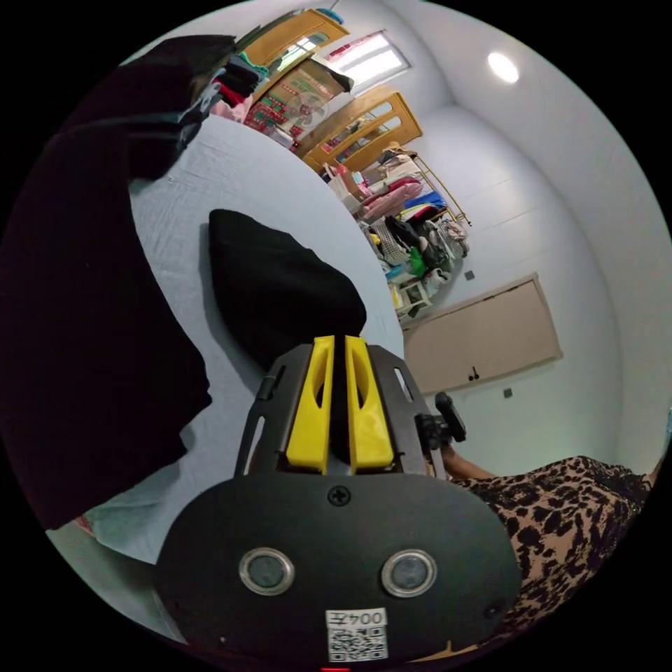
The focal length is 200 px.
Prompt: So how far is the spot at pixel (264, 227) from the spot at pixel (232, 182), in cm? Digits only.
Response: 18.8

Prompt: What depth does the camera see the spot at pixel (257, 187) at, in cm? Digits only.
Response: 44.7

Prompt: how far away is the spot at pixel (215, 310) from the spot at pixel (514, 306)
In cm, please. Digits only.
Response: 304.3

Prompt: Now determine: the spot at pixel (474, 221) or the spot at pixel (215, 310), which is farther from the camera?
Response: spot at pixel (474, 221)

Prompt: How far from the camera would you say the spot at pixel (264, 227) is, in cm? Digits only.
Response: 40.2

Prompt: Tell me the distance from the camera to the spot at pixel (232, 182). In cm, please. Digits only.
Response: 37.4

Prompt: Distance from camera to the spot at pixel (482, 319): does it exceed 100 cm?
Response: Yes.

